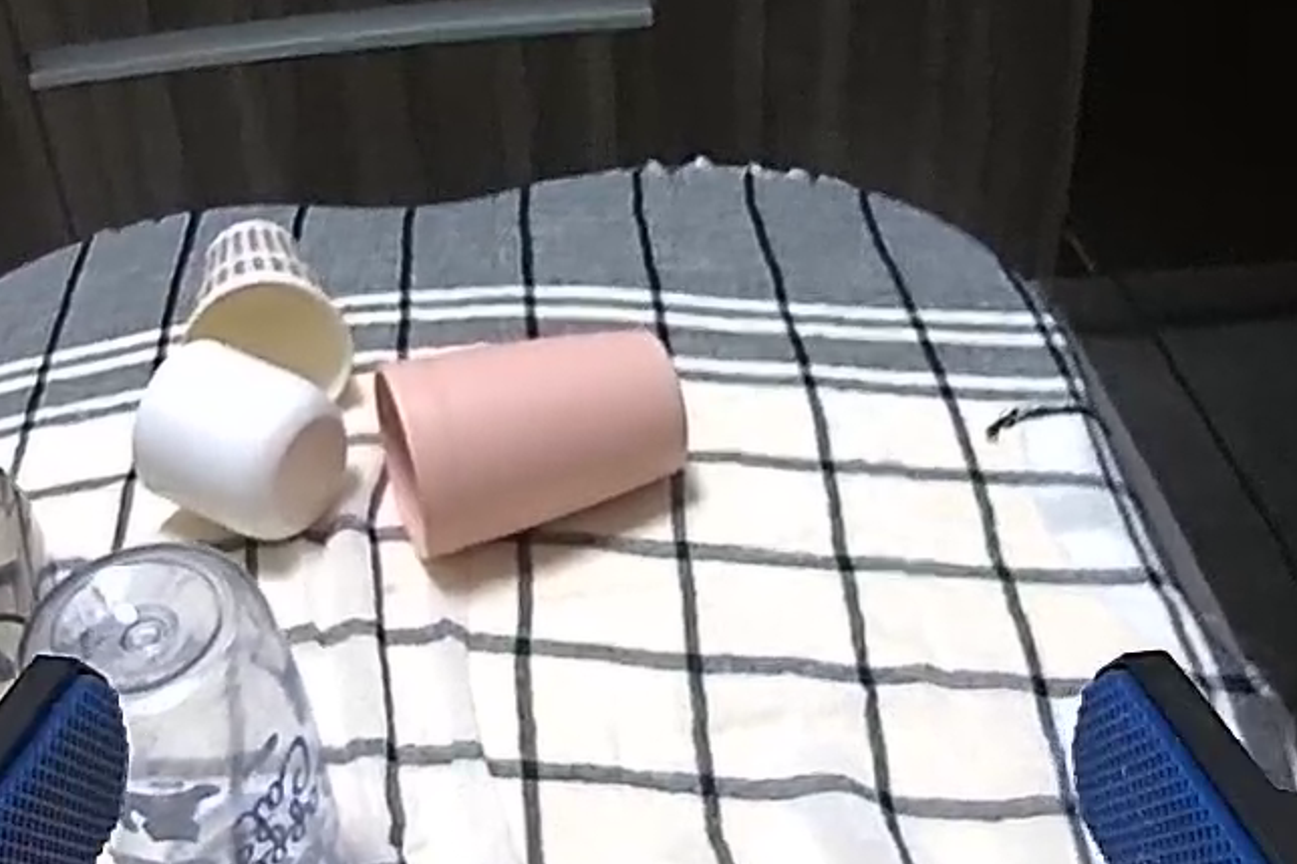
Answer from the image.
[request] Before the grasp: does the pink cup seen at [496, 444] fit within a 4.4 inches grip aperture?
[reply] yes
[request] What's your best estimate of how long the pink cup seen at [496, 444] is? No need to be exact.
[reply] 4 inches
